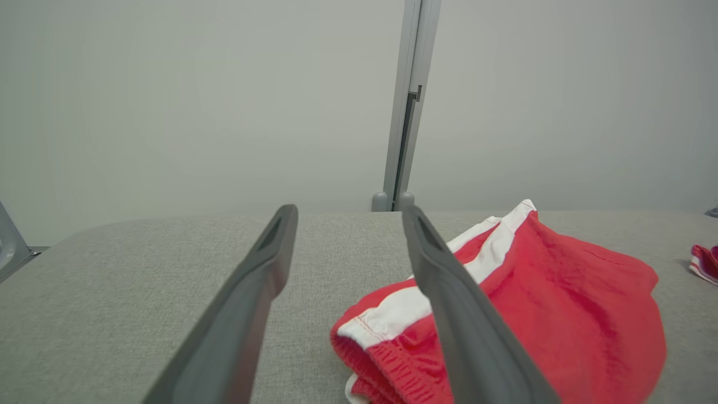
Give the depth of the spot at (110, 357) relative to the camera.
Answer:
Its depth is about 0.19 m.
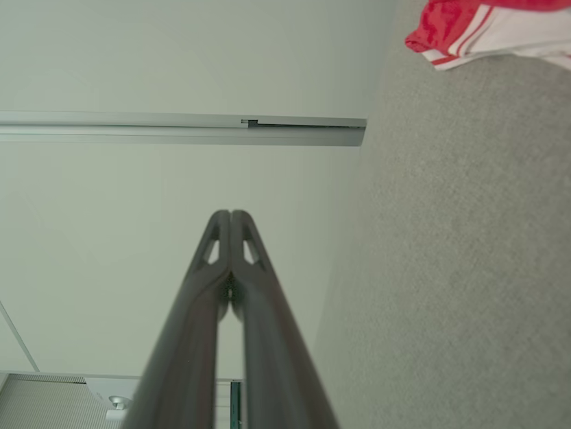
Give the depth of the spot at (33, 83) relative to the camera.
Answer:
Its depth is about 0.60 m.
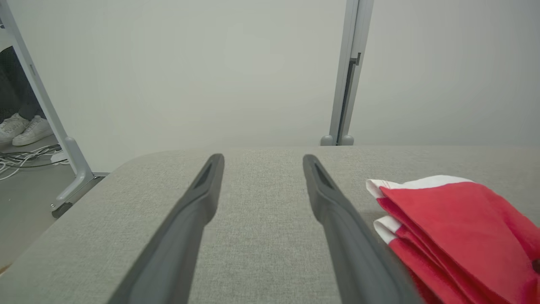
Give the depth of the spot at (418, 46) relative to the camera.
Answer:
Its depth is about 0.58 m.
